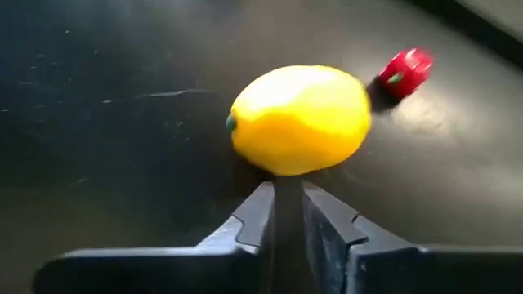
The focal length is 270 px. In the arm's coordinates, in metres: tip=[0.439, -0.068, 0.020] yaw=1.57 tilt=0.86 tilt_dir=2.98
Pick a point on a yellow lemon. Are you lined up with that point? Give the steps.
Yellow lemon: pixel (298, 118)
Where the gripper would land if it went straight down: (278, 210)
Error right in the image ≈ -0.001 m
Error up in the image ≈ 0.025 m
Image right, in the arm's axes = (cos(yaw), sin(yaw)) = (cos(1.57), sin(1.57)) = (0.001, 1.000)
Image up, in the arm's axes = (-sin(yaw), cos(yaw)) = (-1.000, 0.001)
Move = error right × image right + error up × image up = -0.001 × (0.001, 1.000) + 0.025 × (-1.000, 0.001) = (-0.025, -0.001) m
Target = tip + move = (0.439, -0.068) + (-0.025, -0.001) = (0.414, -0.069) m
Length of the move = √((-0.025)² + (-0.001)²) = 0.025 m
Lined up (within 0.02 m)? 0.025 ≥ 0.02, so no
